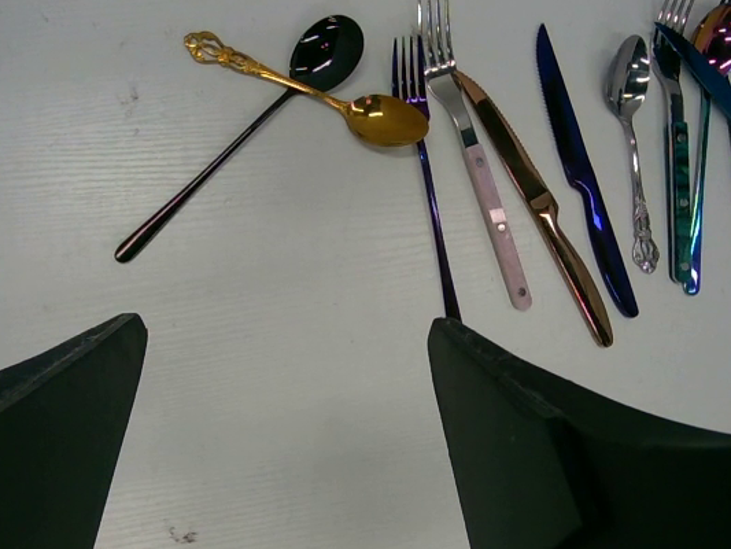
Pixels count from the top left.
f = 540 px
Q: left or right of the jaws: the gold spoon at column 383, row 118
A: It's right for the gold spoon at column 383, row 118.
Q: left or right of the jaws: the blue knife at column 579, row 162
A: It's right for the blue knife at column 579, row 162.
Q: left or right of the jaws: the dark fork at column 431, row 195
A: It's right for the dark fork at column 431, row 195.
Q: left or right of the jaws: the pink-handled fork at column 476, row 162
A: It's right for the pink-handled fork at column 476, row 162.
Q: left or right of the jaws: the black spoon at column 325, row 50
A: It's right for the black spoon at column 325, row 50.
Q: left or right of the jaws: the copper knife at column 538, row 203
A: It's right for the copper knife at column 538, row 203.
